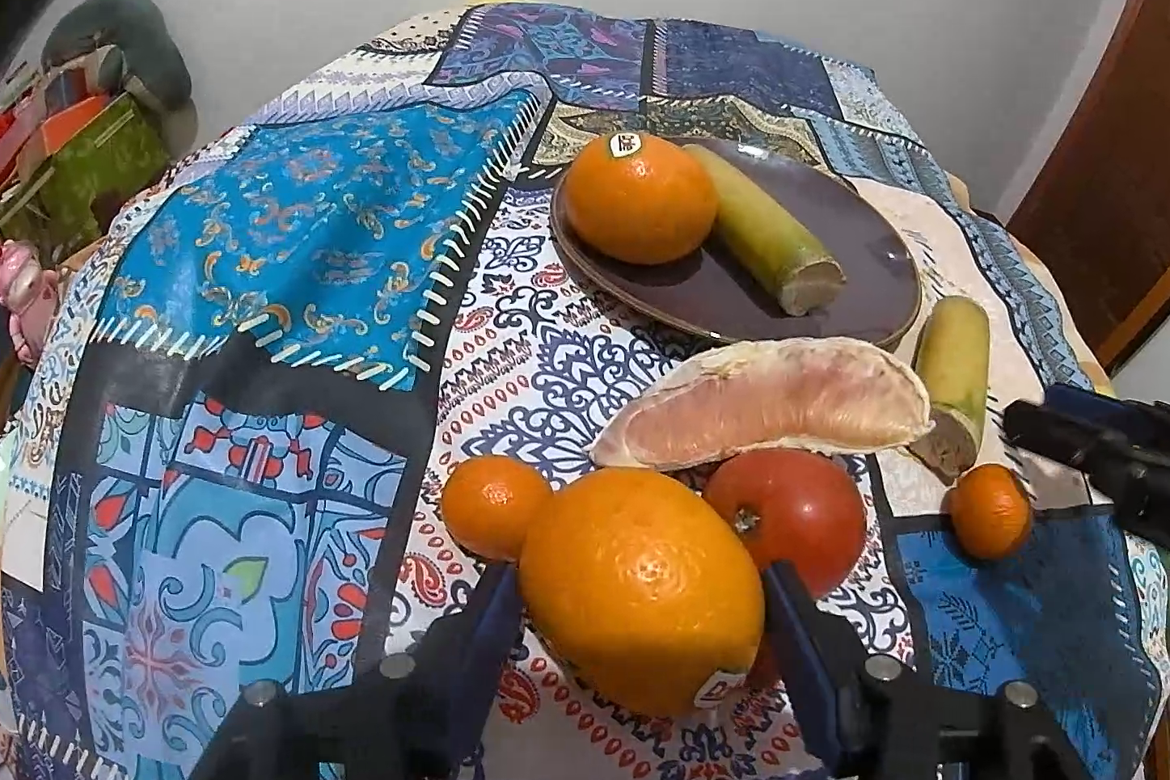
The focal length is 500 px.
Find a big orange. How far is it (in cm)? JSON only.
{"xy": [641, 622], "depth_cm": 9.2}
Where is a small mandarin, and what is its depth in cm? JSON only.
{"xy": [490, 505], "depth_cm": 12.7}
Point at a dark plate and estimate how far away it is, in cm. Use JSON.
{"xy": [867, 246], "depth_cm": 24.7}
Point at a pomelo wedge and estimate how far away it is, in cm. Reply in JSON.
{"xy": [762, 401], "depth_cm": 15.1}
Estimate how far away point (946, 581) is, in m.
0.16
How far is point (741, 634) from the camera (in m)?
0.10
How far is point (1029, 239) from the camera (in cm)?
151.9
